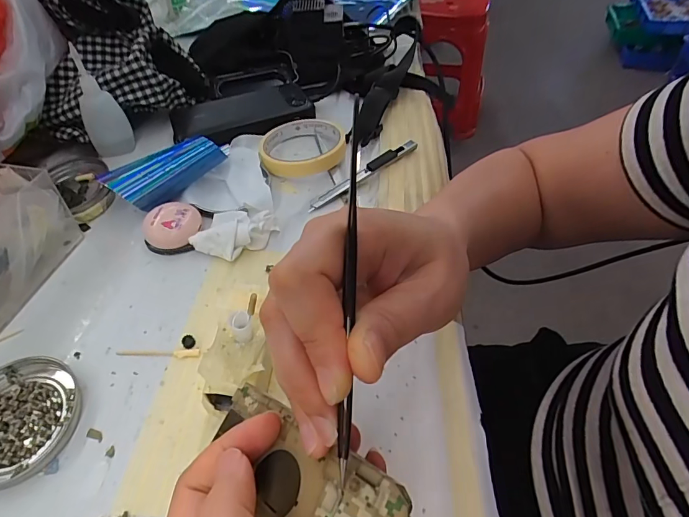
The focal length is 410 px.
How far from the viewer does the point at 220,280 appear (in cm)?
31.8

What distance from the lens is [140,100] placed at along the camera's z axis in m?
0.43

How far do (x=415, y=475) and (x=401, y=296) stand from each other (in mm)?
130

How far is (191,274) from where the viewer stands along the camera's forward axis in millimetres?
324

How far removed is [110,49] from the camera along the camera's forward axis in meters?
0.45

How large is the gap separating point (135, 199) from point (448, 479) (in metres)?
0.32

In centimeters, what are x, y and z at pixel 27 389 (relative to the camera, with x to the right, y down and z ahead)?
(-20.9, 8.6, 25.2)

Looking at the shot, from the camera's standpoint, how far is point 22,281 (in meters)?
0.30

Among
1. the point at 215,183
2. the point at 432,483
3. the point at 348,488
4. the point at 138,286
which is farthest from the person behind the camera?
the point at 215,183

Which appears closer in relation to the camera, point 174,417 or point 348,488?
point 348,488

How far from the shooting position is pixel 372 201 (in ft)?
1.26

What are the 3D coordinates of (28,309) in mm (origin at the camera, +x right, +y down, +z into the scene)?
(-244, 39, 295)

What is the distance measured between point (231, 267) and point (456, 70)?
2.27m

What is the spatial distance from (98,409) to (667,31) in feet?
9.58

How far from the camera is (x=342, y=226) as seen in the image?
0.15 metres

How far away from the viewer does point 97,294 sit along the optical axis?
310mm

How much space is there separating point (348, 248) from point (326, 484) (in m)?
0.08

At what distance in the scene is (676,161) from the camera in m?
0.25

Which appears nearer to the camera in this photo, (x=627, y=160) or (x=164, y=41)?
(x=627, y=160)

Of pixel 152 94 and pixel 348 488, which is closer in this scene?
pixel 348 488

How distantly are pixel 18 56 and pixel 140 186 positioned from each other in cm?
18.2

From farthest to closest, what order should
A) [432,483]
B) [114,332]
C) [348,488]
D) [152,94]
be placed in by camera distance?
[152,94], [114,332], [432,483], [348,488]

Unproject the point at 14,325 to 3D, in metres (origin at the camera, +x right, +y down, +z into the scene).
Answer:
(-0.248, 0.050, 0.286)
